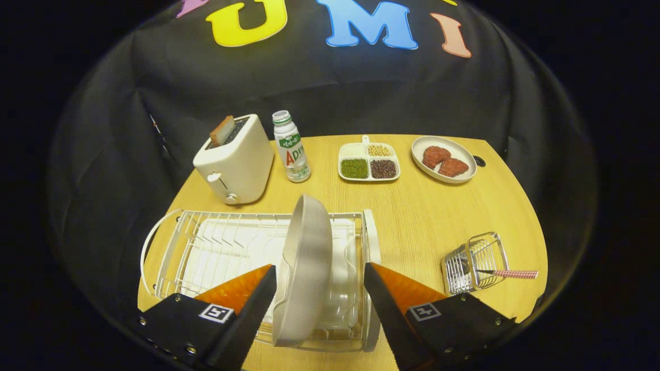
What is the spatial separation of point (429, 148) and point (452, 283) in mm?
428

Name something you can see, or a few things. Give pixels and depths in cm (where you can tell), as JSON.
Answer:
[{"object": "dish rack", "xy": [181, 249], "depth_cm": 33.2}, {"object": "wooden table", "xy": [432, 221], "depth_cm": 34.8}, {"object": "plate", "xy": [306, 269]}, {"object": "toaster", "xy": [235, 161], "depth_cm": 33.1}, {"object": "spoon", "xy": [515, 274]}, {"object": "wire basket", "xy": [475, 262]}]

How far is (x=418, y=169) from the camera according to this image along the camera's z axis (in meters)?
0.470

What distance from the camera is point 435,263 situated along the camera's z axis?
277 mm

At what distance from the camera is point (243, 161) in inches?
13.83

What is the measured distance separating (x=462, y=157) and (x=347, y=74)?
482 millimetres

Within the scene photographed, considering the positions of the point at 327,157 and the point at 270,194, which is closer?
the point at 270,194

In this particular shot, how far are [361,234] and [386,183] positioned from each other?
7.05 inches

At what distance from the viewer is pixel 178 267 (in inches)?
11.59

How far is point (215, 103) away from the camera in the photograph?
1.724 ft

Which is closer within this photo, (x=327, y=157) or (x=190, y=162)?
(x=327, y=157)

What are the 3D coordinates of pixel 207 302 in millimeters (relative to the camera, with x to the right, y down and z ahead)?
(-69, 74, 67)

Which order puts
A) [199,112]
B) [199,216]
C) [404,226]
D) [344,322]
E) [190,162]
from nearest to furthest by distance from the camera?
[344,322], [404,226], [199,216], [199,112], [190,162]

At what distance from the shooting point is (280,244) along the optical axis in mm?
330

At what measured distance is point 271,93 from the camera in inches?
21.63

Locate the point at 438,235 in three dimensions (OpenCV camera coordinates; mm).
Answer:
(221, 112, 321)

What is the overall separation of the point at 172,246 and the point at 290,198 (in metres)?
0.313

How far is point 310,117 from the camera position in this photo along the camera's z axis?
0.648 meters
